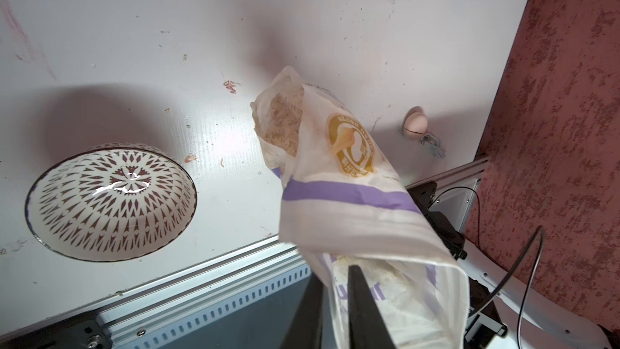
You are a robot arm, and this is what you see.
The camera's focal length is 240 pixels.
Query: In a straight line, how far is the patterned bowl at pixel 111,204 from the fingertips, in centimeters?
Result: 27.5 centimeters
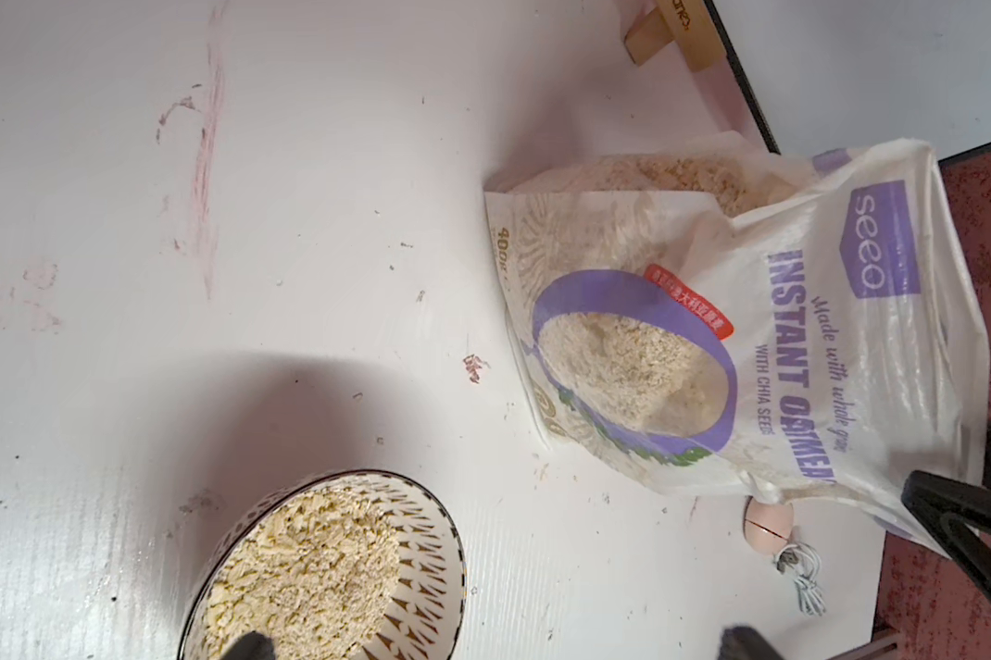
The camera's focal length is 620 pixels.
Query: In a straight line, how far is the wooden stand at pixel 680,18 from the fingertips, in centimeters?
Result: 33.1 centimeters
